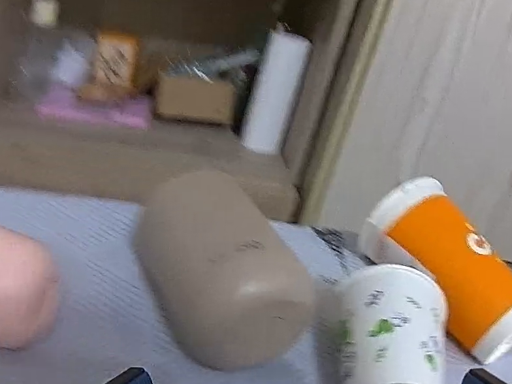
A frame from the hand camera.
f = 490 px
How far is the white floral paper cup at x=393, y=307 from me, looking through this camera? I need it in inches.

10.5

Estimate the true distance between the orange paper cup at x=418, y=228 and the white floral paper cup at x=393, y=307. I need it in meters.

0.104

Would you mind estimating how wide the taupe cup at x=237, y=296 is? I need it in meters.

0.075

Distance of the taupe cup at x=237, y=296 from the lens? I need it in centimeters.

23.0

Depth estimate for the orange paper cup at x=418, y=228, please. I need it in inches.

13.8

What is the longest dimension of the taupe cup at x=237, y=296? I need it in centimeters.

11.9

